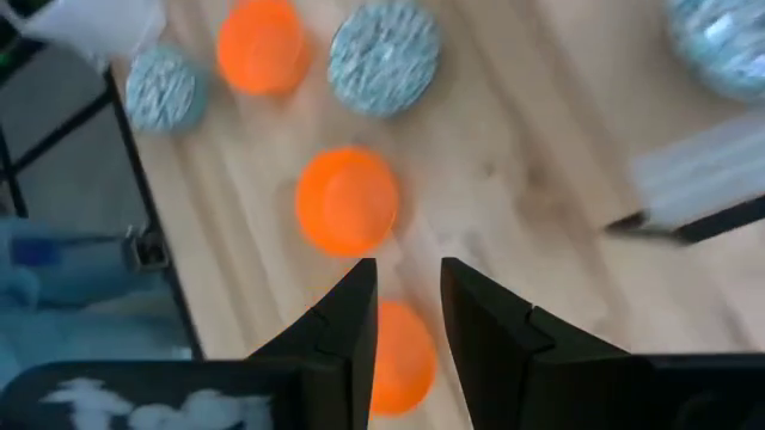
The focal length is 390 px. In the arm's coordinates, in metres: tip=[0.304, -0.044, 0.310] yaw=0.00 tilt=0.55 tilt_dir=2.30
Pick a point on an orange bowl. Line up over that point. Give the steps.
Orange bowl: pixel (347, 204)
Going straight down, the gripper lands at: (504, 242)
Error right in the picture ≈ -0.175 m
Error up in the picture ≈ 0.042 m
Picture right, in the arm's axes = (cos(yaw), sin(yaw)) = (cos(0.00), sin(0.00)) = (1.000, 0.000)
Picture up, in the arm's axes = (-sin(yaw), cos(yaw)) = (0.000, 1.000)
Move = error right * picture right + error up * picture up = -0.175 * (1.000, 0.000) + 0.042 * (0.000, 1.000) = (-0.175, 0.042) m
Target = tip + move = (0.304, -0.044) + (-0.175, 0.042) = (0.129, -0.002) m
Distance to move = sqrt((-0.175)^2 + 0.042^2) = 0.180 m
Lined up before moving (within 0.02 m)? 0.180 >= 0.02, so no
